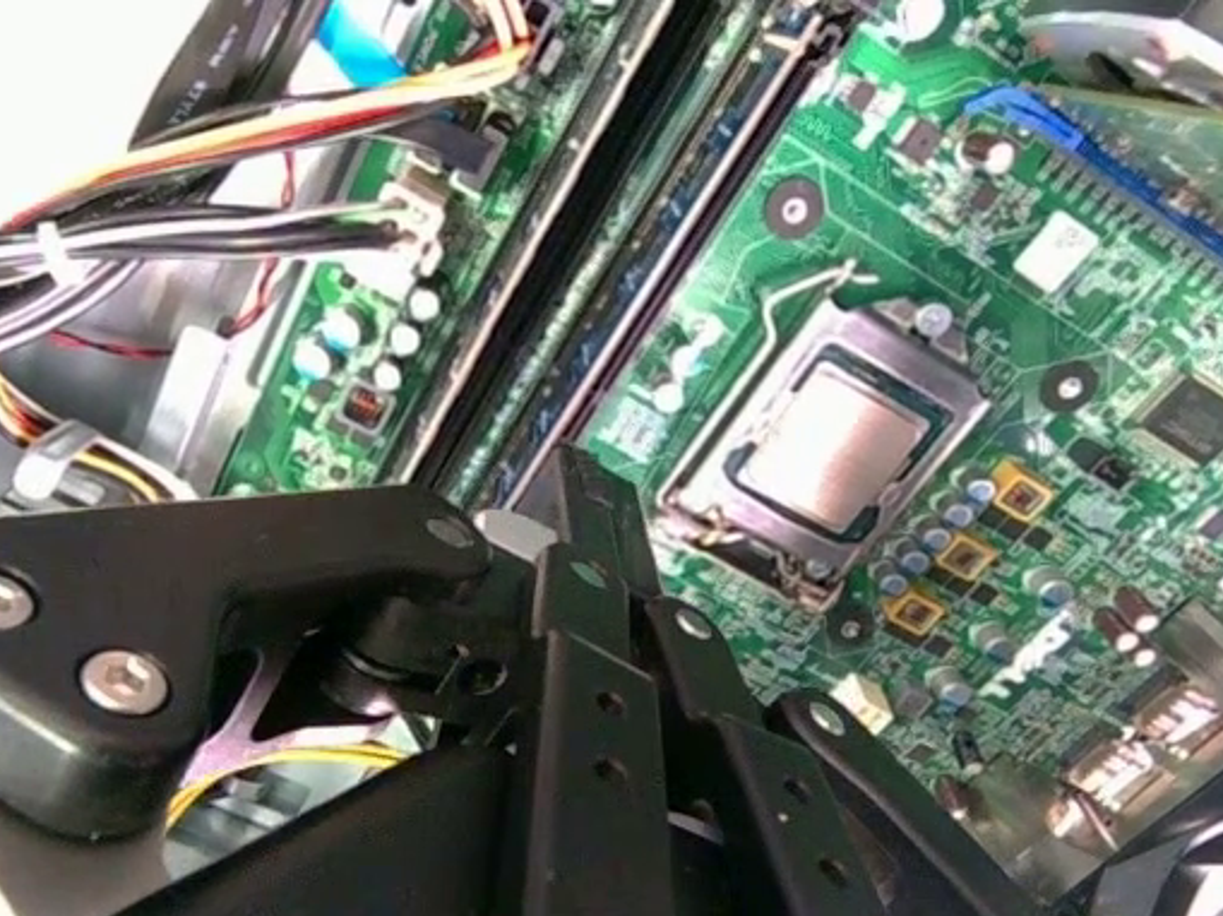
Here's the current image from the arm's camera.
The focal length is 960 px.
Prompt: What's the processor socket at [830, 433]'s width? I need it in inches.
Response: 2.6 in

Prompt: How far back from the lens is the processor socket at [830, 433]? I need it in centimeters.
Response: 21.0 cm

